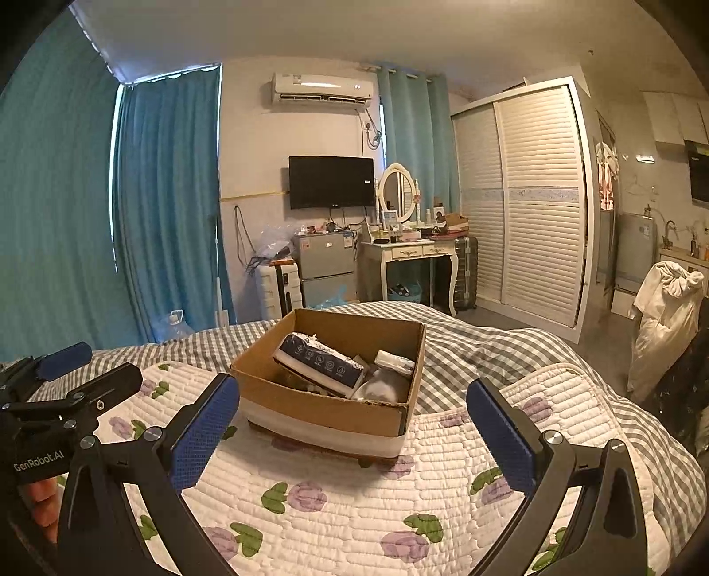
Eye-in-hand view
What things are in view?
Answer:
Bed, cardboard box, TV, air conditioner, curtains, dressing table, mirror, wardrobe, suitcases
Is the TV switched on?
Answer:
No, its screen is dark.
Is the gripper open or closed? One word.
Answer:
Open
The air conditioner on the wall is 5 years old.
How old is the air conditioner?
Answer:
The air conditioner is 5 years old.
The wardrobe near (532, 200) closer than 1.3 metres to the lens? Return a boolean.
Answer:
False
